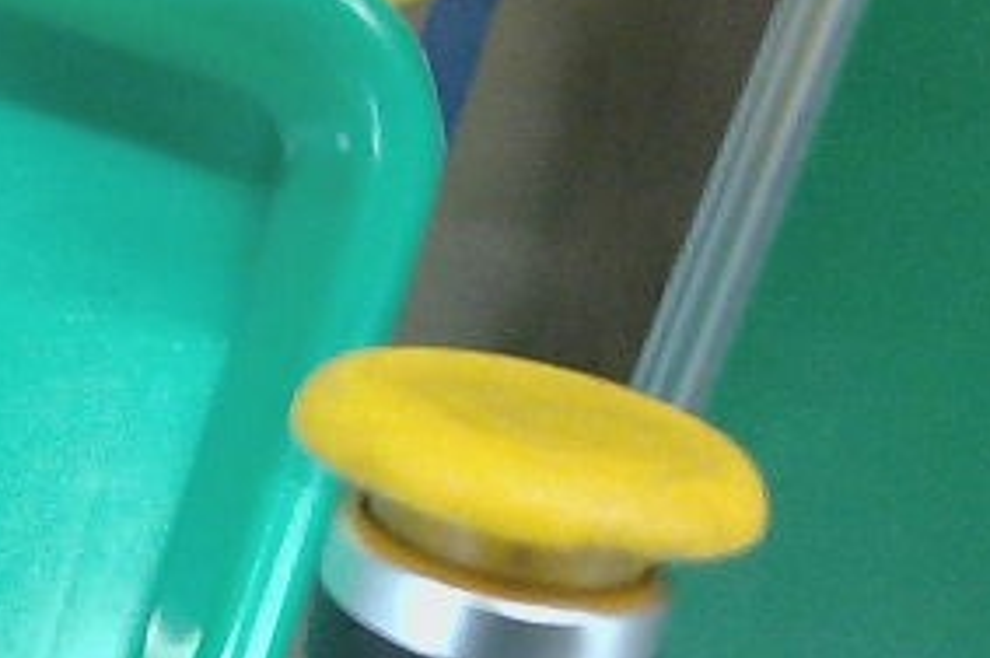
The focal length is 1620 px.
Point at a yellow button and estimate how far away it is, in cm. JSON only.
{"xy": [533, 456], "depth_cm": 13.1}
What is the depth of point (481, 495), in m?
0.13
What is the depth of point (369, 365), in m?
0.14
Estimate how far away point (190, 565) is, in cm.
25.1
